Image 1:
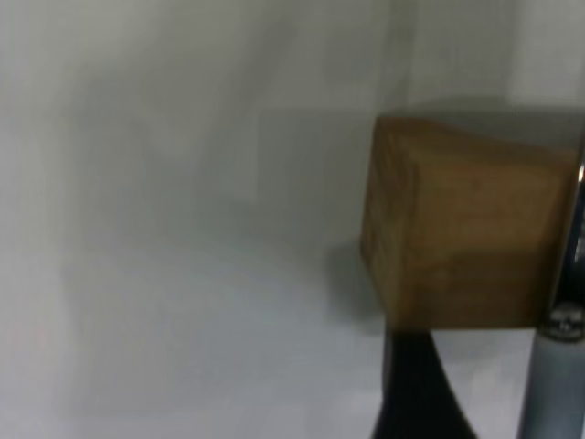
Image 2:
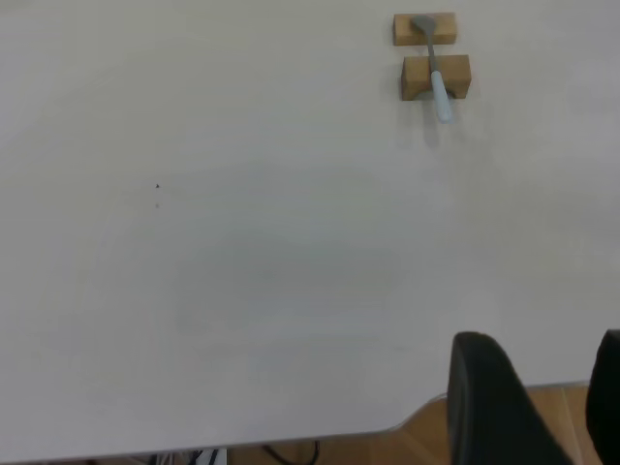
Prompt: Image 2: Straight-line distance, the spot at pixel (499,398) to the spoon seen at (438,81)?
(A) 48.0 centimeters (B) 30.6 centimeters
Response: A

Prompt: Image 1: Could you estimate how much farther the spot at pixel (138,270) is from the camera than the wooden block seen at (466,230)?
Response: 2.9 centimeters.

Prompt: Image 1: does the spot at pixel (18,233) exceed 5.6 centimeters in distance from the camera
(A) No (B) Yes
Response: B

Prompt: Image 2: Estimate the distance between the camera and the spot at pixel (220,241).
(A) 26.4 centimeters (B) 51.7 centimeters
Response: B

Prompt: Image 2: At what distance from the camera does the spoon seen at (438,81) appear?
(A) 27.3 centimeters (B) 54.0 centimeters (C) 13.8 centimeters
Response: B

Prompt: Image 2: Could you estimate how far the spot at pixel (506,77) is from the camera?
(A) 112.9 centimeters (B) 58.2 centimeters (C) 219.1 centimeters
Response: B

